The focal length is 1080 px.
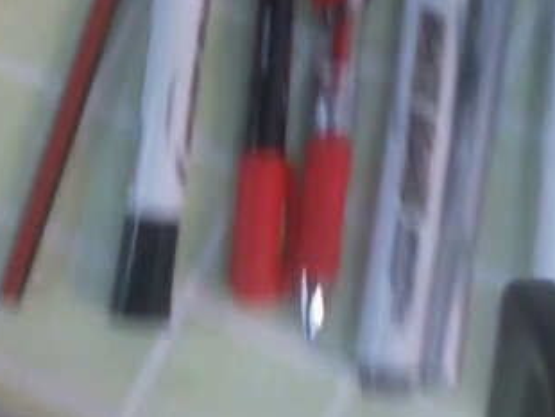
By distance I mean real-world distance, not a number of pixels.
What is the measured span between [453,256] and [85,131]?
102 millimetres

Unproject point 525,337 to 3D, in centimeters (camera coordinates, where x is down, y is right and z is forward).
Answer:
(1.2, 2.2, 10.2)

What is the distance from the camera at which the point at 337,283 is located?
28.4 cm

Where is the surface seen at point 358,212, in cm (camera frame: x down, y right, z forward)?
(0.1, 2.1, 28.3)

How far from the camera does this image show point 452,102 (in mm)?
272

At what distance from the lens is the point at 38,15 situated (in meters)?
0.293

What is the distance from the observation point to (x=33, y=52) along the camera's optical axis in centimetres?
29.3

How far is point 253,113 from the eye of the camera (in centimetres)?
28.1

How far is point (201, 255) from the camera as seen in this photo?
0.287 m

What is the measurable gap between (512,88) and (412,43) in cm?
3.0

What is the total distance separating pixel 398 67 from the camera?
0.273 m

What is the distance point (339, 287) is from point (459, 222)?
34 mm

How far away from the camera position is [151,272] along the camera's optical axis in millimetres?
279

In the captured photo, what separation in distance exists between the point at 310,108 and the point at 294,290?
48 millimetres

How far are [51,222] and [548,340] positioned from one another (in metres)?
0.210

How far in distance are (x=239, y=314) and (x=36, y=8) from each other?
3.97 inches

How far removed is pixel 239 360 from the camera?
0.937 ft

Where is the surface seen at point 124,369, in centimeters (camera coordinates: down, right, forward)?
(4.3, -4.1, 28.8)
